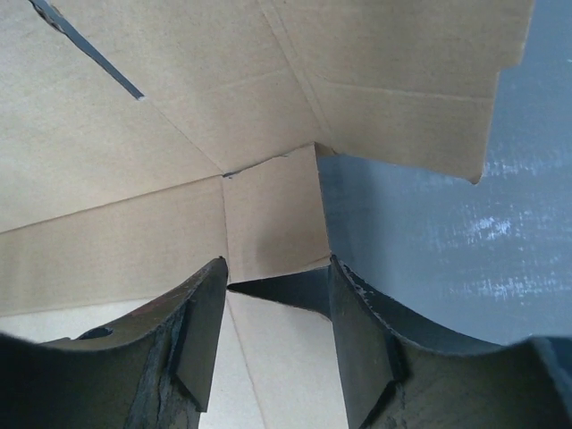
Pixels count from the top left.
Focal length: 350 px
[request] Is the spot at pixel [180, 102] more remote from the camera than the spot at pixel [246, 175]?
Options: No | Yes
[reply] No
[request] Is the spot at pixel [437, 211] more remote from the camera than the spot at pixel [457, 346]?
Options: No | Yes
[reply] Yes
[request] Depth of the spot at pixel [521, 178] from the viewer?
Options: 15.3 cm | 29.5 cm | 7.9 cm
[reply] 15.3 cm
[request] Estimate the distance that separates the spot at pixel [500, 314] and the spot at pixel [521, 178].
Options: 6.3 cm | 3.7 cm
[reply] 6.3 cm
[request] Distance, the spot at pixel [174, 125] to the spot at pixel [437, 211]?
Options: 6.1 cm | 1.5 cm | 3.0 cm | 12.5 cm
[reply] 12.5 cm
